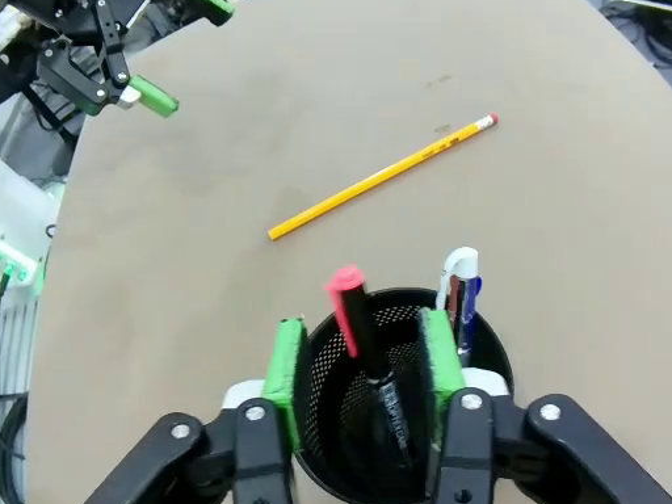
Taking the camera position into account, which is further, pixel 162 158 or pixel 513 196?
pixel 162 158

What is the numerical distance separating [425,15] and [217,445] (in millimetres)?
443

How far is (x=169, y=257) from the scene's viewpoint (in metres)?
0.367

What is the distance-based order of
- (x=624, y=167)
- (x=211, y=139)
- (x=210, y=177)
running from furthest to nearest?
(x=211, y=139) → (x=210, y=177) → (x=624, y=167)

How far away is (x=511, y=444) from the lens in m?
0.091

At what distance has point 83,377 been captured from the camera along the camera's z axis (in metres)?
0.336

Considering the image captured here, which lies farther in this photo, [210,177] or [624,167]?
[210,177]

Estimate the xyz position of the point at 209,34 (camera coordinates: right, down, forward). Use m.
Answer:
(-0.164, -0.274, 0.548)

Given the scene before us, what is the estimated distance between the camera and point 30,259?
2.040 feet

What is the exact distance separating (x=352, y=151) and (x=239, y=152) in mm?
106

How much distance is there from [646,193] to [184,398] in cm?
33.1

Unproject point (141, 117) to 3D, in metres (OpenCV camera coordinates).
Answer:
(-0.223, -0.151, 0.498)

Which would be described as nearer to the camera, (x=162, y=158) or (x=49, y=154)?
(x=162, y=158)

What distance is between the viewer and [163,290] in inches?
13.84

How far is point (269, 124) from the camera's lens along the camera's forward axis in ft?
1.340

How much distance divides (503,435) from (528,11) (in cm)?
41.8

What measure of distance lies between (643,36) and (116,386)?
1.932 meters

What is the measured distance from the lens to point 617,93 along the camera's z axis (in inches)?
11.96

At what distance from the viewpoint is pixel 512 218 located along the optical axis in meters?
0.285

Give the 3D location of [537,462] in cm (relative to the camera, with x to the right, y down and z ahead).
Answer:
(4.3, 4.6, 8.9)

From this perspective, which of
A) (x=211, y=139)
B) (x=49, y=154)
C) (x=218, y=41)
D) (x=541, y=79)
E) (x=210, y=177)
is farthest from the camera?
(x=49, y=154)

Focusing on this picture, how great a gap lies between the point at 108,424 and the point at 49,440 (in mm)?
72

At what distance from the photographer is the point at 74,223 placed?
441 millimetres
